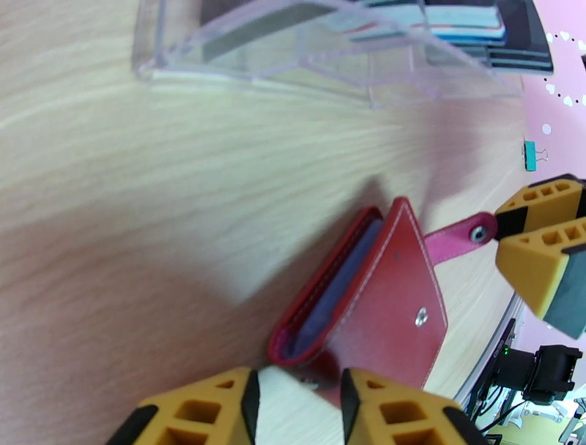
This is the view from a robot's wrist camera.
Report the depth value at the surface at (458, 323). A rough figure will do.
about 21 cm

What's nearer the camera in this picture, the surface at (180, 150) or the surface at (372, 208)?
the surface at (180, 150)

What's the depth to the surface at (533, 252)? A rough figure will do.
about 10 cm

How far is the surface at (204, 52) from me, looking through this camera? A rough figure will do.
about 7 cm

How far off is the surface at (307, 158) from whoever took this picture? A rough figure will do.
about 10 cm

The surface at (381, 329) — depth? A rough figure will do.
about 11 cm

